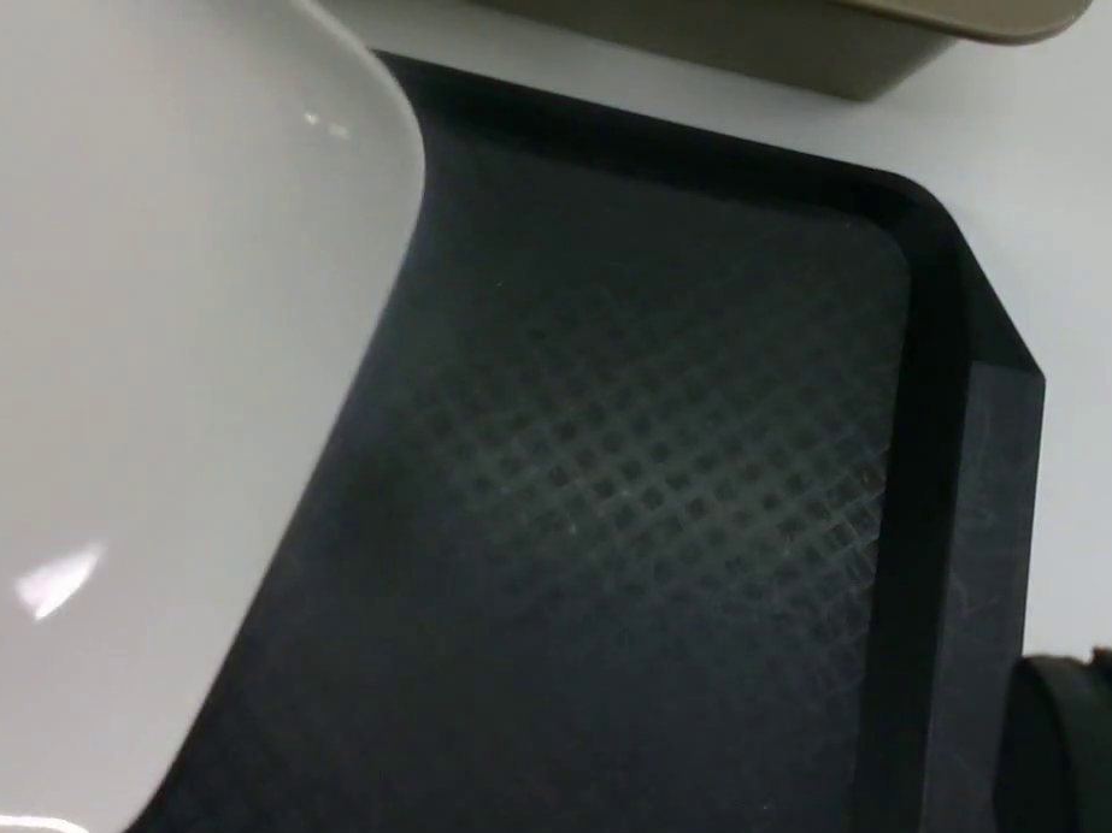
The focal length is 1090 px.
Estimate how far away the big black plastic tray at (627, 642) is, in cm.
33.2
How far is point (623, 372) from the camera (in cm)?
35.2
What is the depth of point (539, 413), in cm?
34.5
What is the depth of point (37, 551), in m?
0.308
